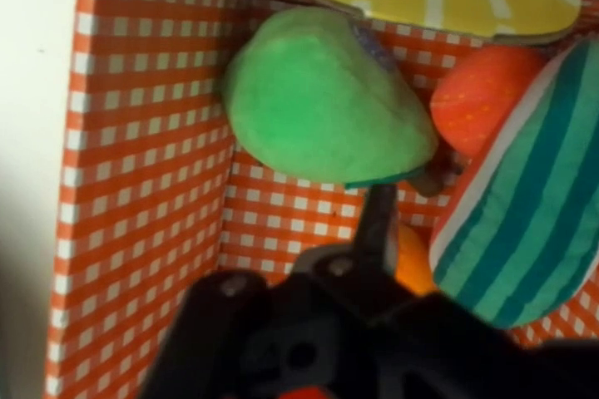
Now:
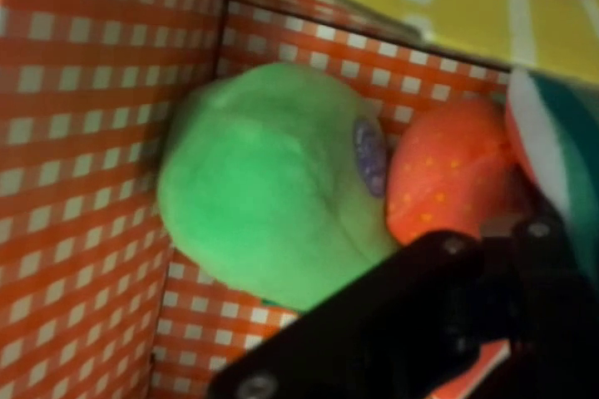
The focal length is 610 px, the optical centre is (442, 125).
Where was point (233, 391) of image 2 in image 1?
on the gripper
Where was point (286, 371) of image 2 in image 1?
on the gripper
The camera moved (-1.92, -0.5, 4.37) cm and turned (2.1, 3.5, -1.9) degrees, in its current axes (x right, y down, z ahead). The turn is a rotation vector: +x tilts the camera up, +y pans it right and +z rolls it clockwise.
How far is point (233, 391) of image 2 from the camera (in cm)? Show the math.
Same point in image 1: it moves with the camera, so can't triangulate
Estimated depth ≈ 8.4 cm
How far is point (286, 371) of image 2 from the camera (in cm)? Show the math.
Same point in image 1: it moves with the camera, so can't triangulate
Estimated depth ≈ 8.8 cm
